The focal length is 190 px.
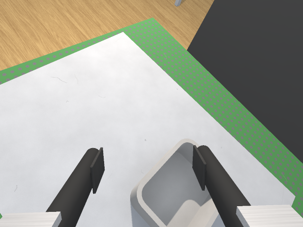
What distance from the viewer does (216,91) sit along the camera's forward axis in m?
0.372

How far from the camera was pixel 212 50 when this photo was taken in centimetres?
68.9

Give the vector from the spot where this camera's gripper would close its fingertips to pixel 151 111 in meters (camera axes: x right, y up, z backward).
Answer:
(0.002, 0.034, -0.181)

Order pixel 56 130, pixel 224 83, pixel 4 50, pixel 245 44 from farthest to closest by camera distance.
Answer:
1. pixel 4 50
2. pixel 224 83
3. pixel 245 44
4. pixel 56 130

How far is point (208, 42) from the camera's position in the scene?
68.6 cm

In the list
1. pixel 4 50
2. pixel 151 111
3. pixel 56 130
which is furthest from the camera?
pixel 4 50

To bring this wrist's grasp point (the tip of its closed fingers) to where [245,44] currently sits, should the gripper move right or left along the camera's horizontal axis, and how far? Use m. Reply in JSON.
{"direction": "right", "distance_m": 0.295}

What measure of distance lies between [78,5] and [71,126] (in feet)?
5.752

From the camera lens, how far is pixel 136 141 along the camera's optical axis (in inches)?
11.09

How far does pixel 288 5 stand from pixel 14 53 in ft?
4.908

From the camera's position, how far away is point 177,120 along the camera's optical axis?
0.317 m

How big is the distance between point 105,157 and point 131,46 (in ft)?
0.724

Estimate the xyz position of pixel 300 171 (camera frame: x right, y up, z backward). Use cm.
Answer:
(26.0, -10.1, -33.3)

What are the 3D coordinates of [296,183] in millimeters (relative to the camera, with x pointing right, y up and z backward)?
(243, -118, -319)

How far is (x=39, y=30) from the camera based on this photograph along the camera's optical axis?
4.656 ft

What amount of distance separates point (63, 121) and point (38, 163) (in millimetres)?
61

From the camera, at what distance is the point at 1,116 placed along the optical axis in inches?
9.84

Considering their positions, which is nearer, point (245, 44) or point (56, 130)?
point (56, 130)

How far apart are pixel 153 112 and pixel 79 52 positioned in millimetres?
166

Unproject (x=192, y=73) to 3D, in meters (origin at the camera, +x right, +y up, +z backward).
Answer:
(0.082, 0.079, -0.378)

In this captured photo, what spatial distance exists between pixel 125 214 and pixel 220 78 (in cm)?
62.7

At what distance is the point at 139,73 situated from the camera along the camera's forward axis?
0.342 meters

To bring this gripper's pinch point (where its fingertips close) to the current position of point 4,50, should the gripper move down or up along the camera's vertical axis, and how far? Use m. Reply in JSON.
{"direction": "up", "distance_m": 0.451}

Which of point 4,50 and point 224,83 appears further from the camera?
point 4,50

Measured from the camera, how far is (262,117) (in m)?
0.677

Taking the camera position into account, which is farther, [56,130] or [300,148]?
[300,148]

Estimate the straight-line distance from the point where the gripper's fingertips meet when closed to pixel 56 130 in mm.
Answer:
181
